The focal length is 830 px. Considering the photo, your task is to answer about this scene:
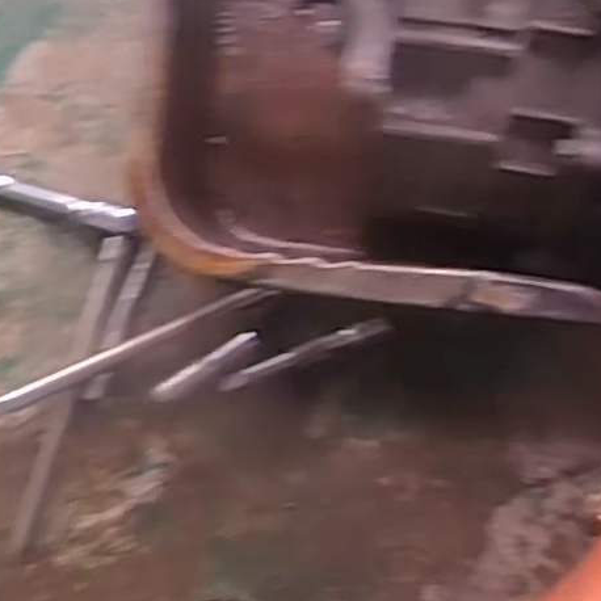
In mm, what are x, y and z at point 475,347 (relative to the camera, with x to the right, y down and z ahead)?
(122, 34, 581)

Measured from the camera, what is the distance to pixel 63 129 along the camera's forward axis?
61.5cm

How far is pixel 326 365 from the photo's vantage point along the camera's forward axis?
1.902ft

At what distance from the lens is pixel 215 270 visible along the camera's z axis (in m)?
0.499

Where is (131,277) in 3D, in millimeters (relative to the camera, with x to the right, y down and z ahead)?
(-121, -15, 597)

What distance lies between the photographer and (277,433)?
0.588 meters

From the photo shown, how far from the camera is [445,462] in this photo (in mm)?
578

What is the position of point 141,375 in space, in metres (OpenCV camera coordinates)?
(-0.114, 0.055, 0.594)

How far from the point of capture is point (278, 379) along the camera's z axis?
582 millimetres

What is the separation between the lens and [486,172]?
450mm

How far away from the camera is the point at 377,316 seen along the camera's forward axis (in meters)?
0.569

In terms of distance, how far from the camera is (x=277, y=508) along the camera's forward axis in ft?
1.946
